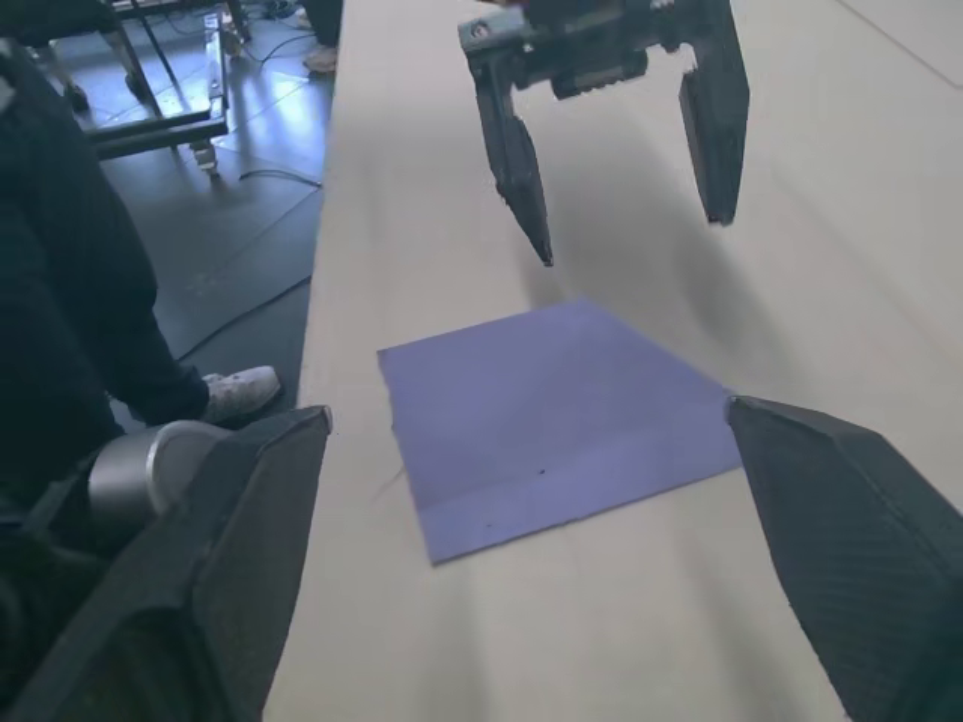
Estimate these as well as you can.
The paper at (549, 417) is at a depth of 8.2 inches.
The paper at (549, 417) is approximately 4.4 inches in width.
